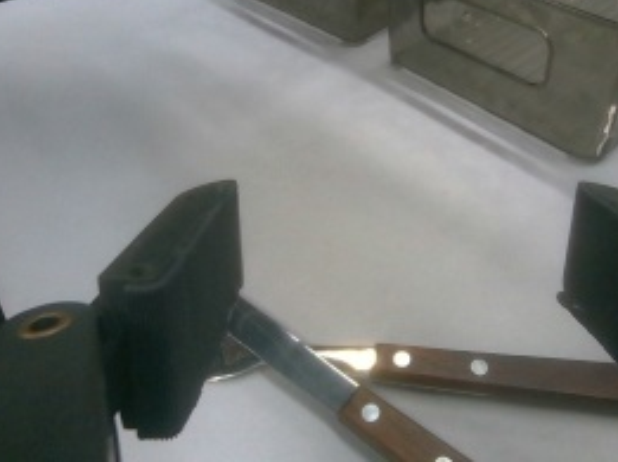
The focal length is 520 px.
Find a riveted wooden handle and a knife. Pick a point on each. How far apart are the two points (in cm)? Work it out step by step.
Riveted wooden handle: at (481, 373), depth: about 17.6 cm
Knife: at (377, 420), depth: about 16.6 cm
Offset in the image plane: about 3.8 cm
Depth offset = 17.6 - 16.6 = 1.0 cm
Distance = sqrt(offset in the image plane^2 + depth offset^2) = sqrt(3.8^2 + 1.0^2) = 3.9 cm
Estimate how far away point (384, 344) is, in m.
0.19
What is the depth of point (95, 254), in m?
0.24
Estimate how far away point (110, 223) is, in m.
0.26
